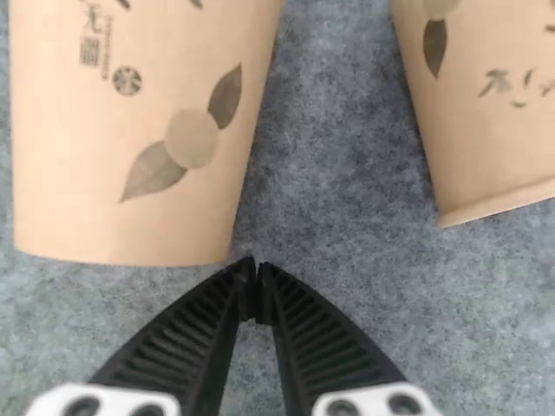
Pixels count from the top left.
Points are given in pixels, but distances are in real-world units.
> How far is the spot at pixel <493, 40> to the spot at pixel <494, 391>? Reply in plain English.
The distance of the spot at pixel <493, 40> from the spot at pixel <494, 391> is about 11.7 centimetres.
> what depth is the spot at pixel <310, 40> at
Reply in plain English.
The camera is separated from the spot at pixel <310, 40> by 14.6 centimetres.
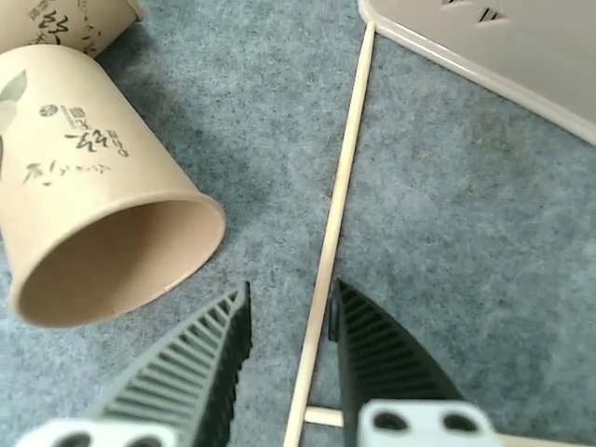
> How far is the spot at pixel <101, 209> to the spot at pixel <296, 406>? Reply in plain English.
The distance of the spot at pixel <101, 209> from the spot at pixel <296, 406> is about 9.4 centimetres.
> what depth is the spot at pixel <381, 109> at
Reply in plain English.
The camera is separated from the spot at pixel <381, 109> by 16.2 centimetres.
